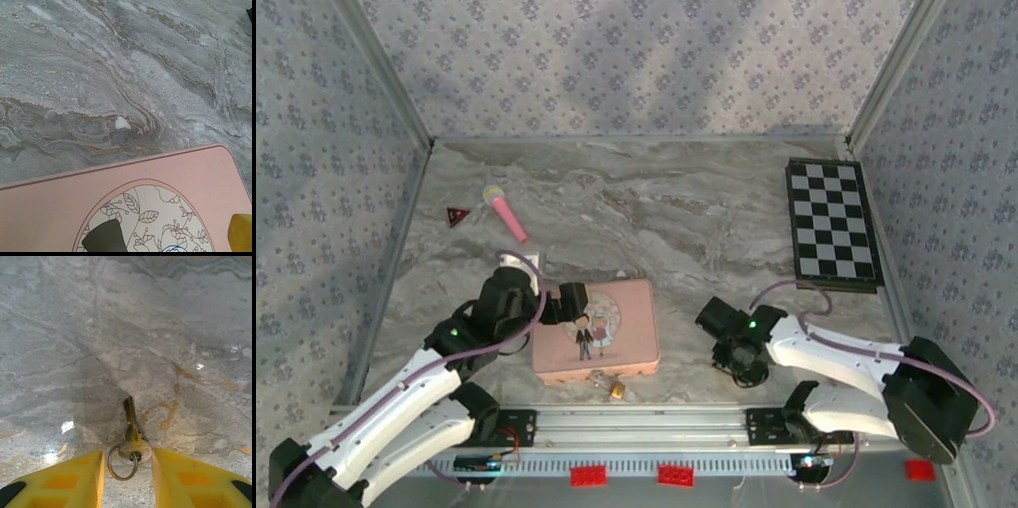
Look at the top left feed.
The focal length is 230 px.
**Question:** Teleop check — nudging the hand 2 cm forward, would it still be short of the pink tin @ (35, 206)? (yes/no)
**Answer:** yes

